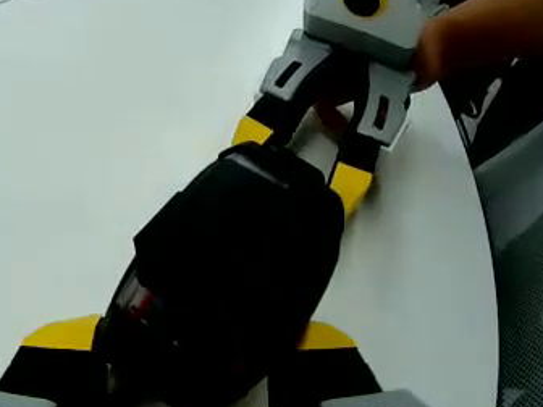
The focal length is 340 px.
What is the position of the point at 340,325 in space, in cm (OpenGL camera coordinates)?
(3.7, -6.3, -16.7)

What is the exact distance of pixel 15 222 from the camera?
126 millimetres

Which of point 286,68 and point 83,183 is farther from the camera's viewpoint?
point 286,68

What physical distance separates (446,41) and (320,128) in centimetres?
14.4

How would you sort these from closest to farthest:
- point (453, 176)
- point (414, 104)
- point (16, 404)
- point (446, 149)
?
point (16, 404)
point (453, 176)
point (446, 149)
point (414, 104)

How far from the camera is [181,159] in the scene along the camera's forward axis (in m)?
0.196

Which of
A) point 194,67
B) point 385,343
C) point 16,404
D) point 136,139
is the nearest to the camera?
point 16,404

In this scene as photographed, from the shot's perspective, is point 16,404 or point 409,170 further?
point 409,170

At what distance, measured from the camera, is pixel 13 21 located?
0.727ft

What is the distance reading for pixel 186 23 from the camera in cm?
32.9

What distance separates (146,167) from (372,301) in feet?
0.492

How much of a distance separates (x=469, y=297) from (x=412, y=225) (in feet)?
0.246

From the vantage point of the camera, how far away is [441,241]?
250 mm

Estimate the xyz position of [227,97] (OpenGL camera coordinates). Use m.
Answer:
(-0.034, 0.083, -0.258)

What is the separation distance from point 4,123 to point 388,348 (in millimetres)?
259

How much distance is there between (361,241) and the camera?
0.695 feet

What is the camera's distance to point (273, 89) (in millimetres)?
198

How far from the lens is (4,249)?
4.56 inches

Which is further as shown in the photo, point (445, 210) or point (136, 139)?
point (445, 210)

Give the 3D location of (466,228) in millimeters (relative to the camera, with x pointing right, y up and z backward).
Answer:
(182, -27, -278)

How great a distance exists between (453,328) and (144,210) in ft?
0.683

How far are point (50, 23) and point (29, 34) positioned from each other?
0.031 metres

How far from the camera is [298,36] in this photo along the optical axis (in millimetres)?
216
